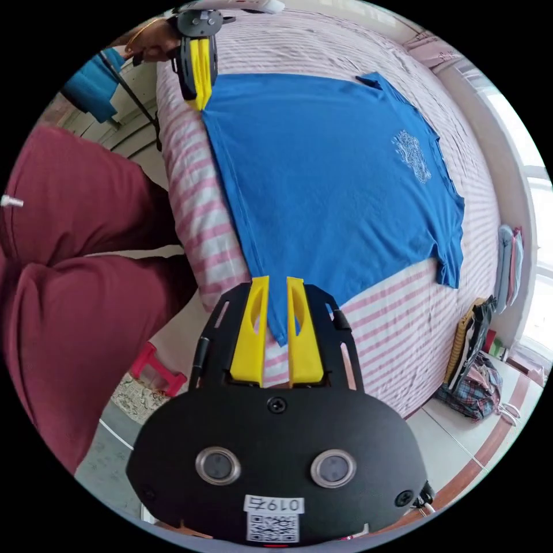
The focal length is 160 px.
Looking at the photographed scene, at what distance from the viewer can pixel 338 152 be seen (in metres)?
0.188

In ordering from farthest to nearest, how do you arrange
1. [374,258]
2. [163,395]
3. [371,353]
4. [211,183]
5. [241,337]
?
[163,395], [371,353], [374,258], [211,183], [241,337]

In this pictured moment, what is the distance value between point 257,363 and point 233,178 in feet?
0.651

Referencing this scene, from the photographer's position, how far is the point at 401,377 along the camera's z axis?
298mm

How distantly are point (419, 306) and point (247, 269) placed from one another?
36.2 cm

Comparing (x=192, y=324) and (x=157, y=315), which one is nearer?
(x=157, y=315)

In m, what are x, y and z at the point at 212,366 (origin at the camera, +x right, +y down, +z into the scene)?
(-0.028, 0.037, 0.060)

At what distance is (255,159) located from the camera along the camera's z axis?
17.3cm

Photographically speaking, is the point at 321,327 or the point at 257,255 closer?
the point at 321,327

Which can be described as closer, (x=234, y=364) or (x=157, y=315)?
(x=234, y=364)

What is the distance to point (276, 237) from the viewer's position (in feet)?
0.640

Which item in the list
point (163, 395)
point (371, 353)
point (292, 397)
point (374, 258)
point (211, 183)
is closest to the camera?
point (292, 397)

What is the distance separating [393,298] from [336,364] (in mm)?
270

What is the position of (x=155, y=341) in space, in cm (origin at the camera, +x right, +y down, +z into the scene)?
(-72.6, 35.8, 75.2)

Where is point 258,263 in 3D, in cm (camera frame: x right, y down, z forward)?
(-2.3, -2.1, 19.3)

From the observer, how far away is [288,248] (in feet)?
0.658

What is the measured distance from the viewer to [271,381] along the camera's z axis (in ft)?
0.762

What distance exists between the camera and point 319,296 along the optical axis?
0.326ft

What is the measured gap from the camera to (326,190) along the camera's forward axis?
0.196 m

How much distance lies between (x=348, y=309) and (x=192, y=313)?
79.5 centimetres

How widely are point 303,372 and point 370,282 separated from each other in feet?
0.749

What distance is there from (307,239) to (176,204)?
19.3cm

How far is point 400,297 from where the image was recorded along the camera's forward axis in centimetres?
25.6
